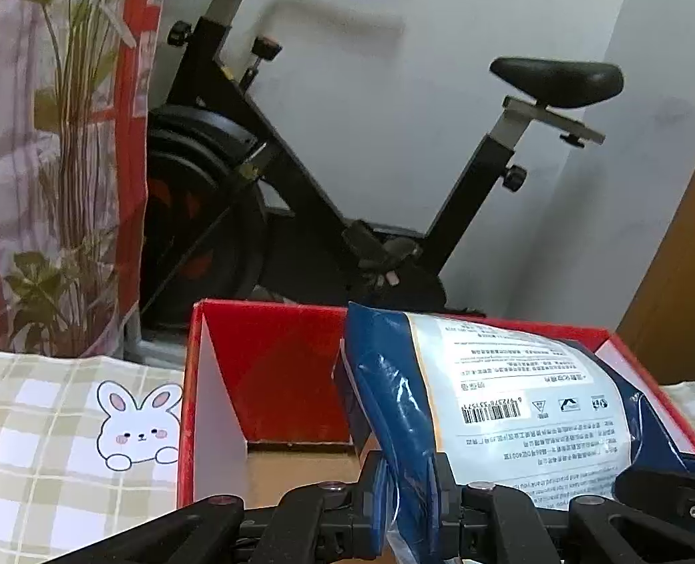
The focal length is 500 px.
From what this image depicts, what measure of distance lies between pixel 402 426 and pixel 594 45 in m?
1.177

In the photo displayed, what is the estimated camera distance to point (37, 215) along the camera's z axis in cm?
56.5

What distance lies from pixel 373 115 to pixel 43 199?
30.46 inches

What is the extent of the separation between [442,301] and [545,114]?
0.457 metres

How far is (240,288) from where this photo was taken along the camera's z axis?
106.0 centimetres

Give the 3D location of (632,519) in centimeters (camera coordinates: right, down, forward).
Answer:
(5.3, 4.4, 7.5)

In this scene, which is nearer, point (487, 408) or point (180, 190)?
point (487, 408)

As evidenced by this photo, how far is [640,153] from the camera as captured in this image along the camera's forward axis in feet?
2.715

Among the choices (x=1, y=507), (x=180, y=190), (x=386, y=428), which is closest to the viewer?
(x=386, y=428)

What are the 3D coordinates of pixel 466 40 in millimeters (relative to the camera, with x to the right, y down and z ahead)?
(255, -566, 1034)

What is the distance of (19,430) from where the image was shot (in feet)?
1.005

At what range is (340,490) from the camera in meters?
0.103

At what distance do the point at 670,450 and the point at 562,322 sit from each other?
0.906 metres

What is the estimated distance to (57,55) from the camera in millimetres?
499

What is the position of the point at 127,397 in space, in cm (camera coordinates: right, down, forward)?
(-17.8, 8.7, 36.5)

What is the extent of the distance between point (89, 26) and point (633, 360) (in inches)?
28.38

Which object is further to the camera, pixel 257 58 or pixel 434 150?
pixel 434 150

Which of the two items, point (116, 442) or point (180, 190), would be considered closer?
point (116, 442)

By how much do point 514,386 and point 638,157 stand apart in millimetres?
865

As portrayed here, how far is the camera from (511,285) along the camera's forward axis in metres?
1.315

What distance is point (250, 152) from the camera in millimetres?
913

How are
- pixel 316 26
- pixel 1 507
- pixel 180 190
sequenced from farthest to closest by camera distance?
pixel 316 26 → pixel 180 190 → pixel 1 507

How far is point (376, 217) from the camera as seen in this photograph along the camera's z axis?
124.0cm
